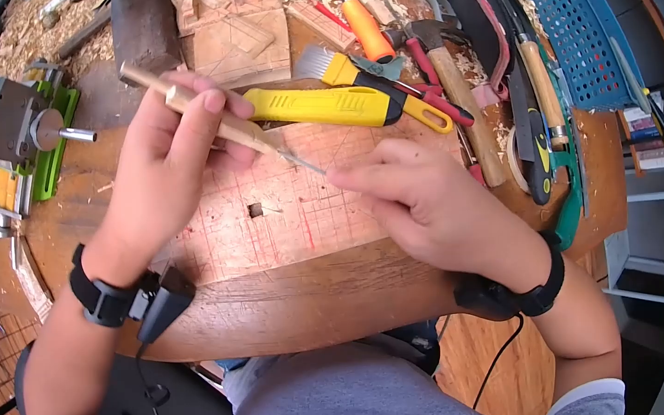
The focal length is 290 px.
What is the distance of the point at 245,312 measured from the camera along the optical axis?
0.801ft

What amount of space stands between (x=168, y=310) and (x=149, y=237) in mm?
71

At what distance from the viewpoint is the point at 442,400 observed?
0.234 m

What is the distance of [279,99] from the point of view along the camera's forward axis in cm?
22.8

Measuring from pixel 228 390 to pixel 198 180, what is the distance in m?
0.422

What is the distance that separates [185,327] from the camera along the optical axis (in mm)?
234

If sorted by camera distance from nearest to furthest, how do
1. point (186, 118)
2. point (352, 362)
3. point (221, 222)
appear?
point (186, 118)
point (221, 222)
point (352, 362)

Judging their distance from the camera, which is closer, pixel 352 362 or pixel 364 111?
pixel 364 111

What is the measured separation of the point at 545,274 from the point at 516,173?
14.6cm

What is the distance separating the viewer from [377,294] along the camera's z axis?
0.259 m

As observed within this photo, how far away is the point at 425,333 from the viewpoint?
0.417 m

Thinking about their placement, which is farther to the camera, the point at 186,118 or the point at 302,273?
the point at 302,273

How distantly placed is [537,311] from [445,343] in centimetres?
105.8

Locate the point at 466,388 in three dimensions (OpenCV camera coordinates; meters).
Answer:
(0.656, 0.832, 1.030)

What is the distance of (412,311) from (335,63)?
24.9 centimetres

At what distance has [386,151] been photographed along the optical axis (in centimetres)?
20.7

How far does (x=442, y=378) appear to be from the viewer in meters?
1.041

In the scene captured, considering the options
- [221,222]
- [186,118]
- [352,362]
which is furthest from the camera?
[352,362]

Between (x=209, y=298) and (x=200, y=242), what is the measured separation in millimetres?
57

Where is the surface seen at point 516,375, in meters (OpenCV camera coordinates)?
(1.017, 0.869, 1.087)

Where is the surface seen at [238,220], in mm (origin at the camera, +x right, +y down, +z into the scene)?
(-79, 11, 231)

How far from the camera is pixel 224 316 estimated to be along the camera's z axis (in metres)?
0.241
